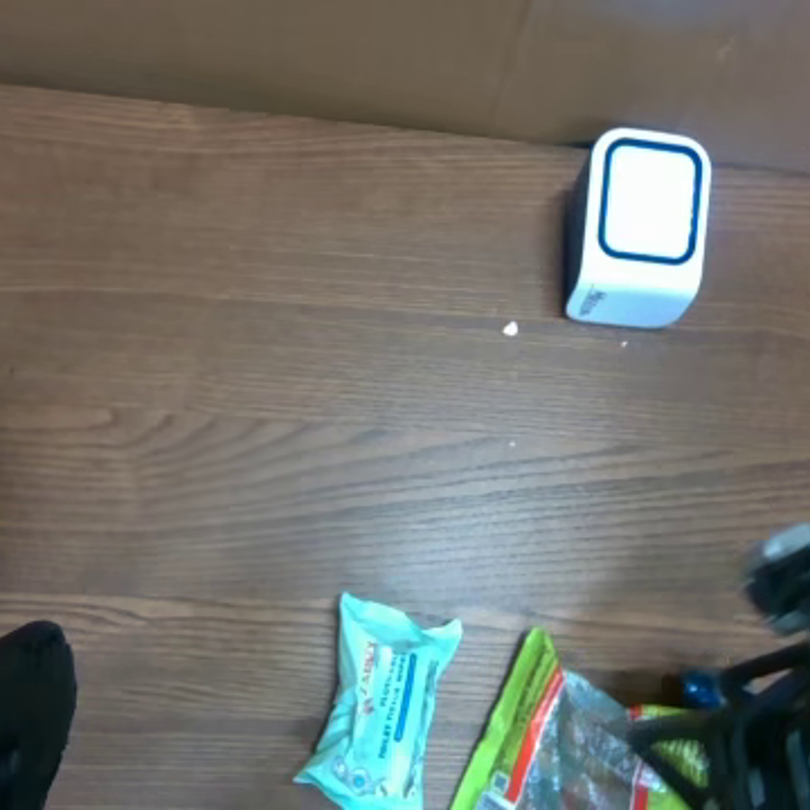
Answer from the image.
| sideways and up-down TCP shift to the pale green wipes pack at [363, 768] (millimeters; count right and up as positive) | (-49, -299) |
